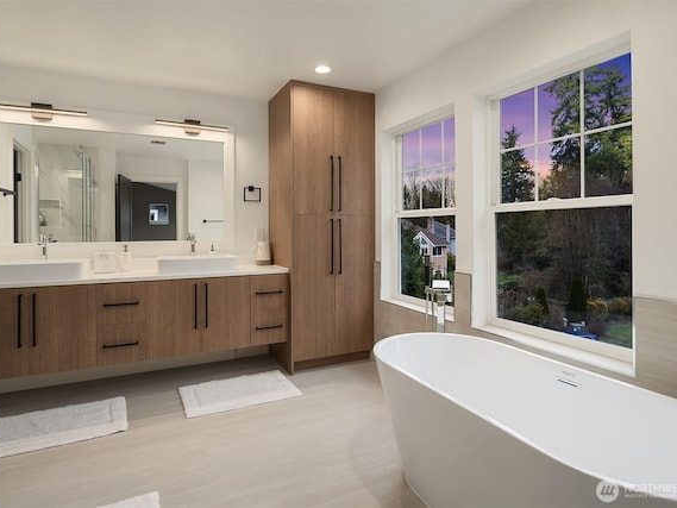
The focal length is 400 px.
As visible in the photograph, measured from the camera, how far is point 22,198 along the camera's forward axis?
3.06 m

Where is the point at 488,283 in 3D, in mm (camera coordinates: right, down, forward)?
(1043, 208, 2812)

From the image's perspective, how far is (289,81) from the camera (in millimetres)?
3374

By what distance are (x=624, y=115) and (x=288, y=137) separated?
7.70 feet

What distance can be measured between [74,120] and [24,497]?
9.06ft

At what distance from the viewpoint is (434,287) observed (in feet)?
9.07

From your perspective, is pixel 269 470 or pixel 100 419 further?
pixel 100 419

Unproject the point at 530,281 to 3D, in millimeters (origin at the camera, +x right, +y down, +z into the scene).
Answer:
(1232, 176, 2606)

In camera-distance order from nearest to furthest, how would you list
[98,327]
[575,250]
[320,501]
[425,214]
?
1. [320,501]
2. [575,250]
3. [98,327]
4. [425,214]

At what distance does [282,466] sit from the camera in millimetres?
2118

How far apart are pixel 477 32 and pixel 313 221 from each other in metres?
1.84

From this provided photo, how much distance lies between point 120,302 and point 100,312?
0.47 ft

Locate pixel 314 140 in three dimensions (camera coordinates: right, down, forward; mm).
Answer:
(-211, -985, 3456)

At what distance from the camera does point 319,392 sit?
3106 mm

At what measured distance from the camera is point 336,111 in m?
3.55

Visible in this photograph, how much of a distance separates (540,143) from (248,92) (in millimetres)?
2524

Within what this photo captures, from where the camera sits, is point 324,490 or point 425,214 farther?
point 425,214

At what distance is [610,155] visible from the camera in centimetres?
212

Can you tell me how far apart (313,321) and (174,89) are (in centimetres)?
245

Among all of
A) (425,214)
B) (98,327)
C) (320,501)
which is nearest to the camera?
(320,501)

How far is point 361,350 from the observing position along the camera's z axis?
12.4ft

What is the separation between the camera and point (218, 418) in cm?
267

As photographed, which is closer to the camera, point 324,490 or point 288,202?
point 324,490
